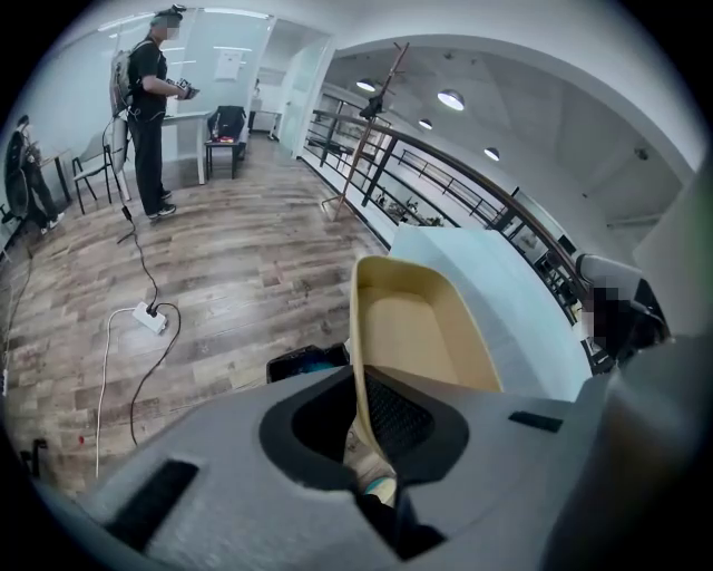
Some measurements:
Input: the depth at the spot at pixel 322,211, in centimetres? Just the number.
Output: 167.6
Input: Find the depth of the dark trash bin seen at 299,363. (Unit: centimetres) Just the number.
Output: 53.4
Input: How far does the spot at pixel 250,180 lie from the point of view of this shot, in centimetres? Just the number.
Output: 162.8
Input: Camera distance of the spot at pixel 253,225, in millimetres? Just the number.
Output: 1184
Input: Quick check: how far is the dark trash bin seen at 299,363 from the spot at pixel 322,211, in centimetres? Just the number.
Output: 155.5
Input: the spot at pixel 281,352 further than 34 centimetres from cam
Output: Yes.
